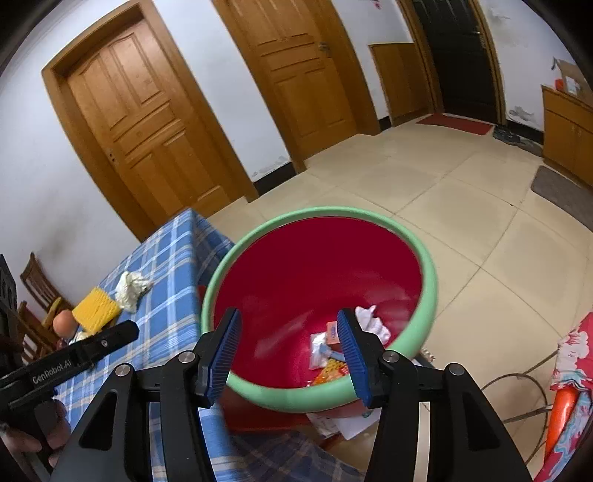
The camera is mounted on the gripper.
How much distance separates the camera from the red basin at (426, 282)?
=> Approx. 15.4 centimetres.
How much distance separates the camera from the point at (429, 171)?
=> Approx. 115.9 centimetres.
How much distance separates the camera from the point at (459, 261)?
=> Approx. 69.7 centimetres.
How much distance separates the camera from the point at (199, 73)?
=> Approx. 107.0 centimetres.
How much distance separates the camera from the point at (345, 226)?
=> Approx. 29.2 centimetres.
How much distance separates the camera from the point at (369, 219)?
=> Approx. 26.3 centimetres.
